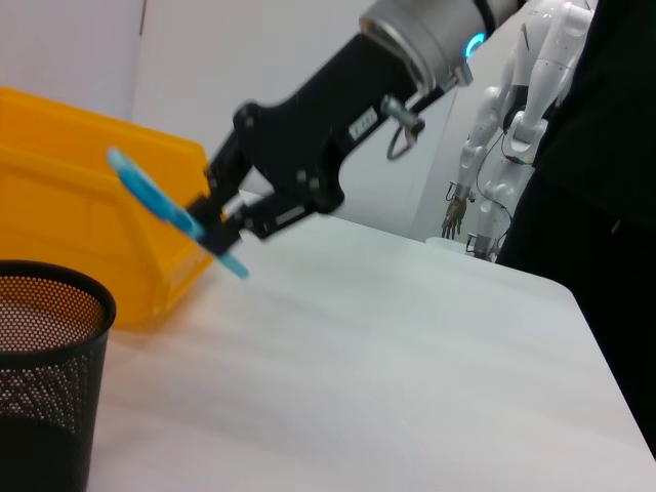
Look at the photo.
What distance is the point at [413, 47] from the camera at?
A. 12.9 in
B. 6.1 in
A. 12.9 in
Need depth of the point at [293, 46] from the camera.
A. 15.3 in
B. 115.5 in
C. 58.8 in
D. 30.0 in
D. 30.0 in
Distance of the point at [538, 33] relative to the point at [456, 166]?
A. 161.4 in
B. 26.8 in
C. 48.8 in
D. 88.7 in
B. 26.8 in
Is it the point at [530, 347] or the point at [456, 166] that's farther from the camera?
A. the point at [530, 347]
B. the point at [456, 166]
B. the point at [456, 166]
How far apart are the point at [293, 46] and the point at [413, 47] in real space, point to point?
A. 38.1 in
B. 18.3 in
B. 18.3 in
